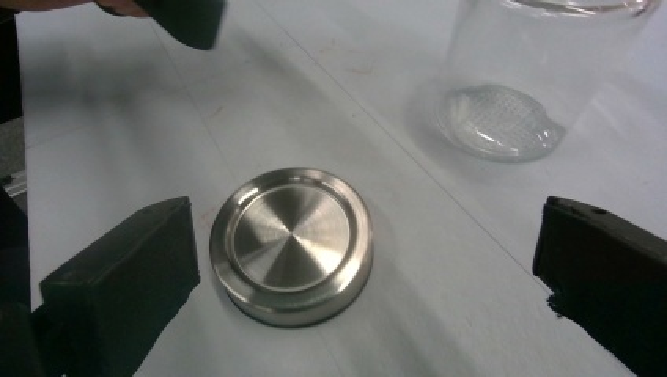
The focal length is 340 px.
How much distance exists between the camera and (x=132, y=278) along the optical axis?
2.48 inches

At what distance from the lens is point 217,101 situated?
23.4 cm

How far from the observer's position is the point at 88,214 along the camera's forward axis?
18.5 cm

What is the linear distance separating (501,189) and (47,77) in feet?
1.080

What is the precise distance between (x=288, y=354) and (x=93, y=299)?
0.329ft

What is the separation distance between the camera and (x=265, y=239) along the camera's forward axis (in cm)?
15.0

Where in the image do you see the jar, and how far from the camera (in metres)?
(534, 71), 0.233 metres

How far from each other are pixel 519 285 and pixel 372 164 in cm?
9.3

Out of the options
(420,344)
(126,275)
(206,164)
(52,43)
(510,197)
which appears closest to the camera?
(126,275)

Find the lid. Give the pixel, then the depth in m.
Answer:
[291, 242], 0.148 m

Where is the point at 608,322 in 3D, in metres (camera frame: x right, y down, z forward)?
(0.057, 0.028, 0.070)

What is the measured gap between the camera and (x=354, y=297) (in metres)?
0.147

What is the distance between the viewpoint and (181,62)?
0.264 m

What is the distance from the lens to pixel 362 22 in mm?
282

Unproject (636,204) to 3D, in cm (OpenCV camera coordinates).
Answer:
(15.1, 0.8, 16.9)

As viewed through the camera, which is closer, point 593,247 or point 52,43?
point 593,247

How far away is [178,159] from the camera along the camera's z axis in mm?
205

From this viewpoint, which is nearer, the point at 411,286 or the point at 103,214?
the point at 411,286

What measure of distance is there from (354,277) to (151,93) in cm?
20.2
